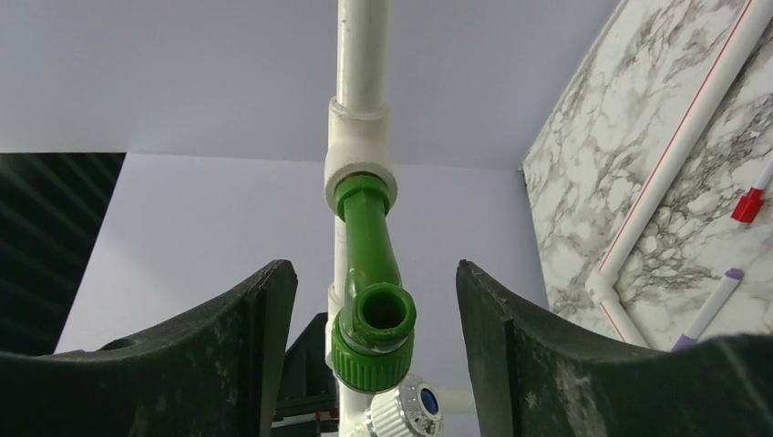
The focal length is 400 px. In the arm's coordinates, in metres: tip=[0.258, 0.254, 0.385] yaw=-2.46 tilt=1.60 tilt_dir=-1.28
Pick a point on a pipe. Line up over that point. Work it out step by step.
Pipe: at (672, 155)
Spot straight below the gripper: (375, 270)
Gap right in the image ≈ -0.028 m (measured in the arm's xy plane; from this camera angle, the point appears right of the landing spot)
Gap up in the image ≈ 0.303 m
Image right, in the arm's axes = (cos(yaw), sin(yaw)) = (cos(-2.46), sin(-2.46)) = (-0.777, -0.630)
Image up, in the arm's axes = (-sin(yaw), cos(yaw)) = (0.630, -0.777)
Move = gap right × image right + gap up × image up = -0.028 × (-0.777, -0.630) + 0.303 × (0.630, -0.777) = (0.213, -0.218) m
Target = tip + move = (0.258, 0.254) + (0.213, -0.218) = (0.471, 0.036) m
Length of the move = √(0.213² + (-0.218)²) = 0.305 m
Lined up before the move (within 0.02 m)? 0.305 ≥ 0.02, so no
